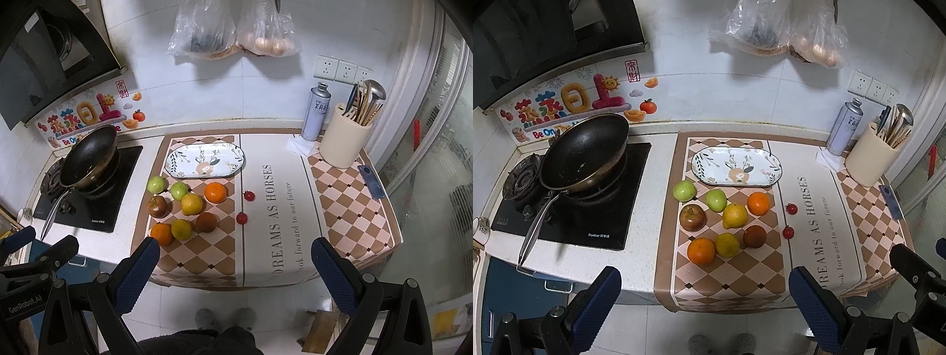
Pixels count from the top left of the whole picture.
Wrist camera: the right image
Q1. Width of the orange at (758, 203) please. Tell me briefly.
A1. About 63 millimeters, judging by the image.

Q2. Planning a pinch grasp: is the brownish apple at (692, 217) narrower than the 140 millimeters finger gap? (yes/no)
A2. Yes

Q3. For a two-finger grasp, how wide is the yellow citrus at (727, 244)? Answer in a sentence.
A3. I'd estimate 54 millimeters.

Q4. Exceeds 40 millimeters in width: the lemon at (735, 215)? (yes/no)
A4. Yes

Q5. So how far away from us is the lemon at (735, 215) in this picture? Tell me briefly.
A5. 488 millimeters.

